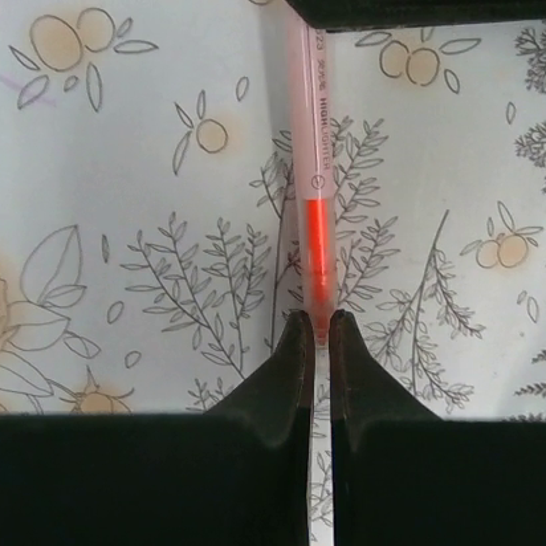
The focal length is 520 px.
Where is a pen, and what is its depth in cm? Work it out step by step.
Location: (308, 43)
Opposite edges: (295, 177), (333, 175)
Apparent size = sqrt((333 - 295)**2 + (177 - 175)**2) = 38 px
Real size ~ 1.0 cm
Distance from the camera = focal length * real size / apparent size = 520 * 1.0 / 38 = 13.7 cm
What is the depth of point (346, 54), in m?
0.134
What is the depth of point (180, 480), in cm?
3.1
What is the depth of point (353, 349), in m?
0.112
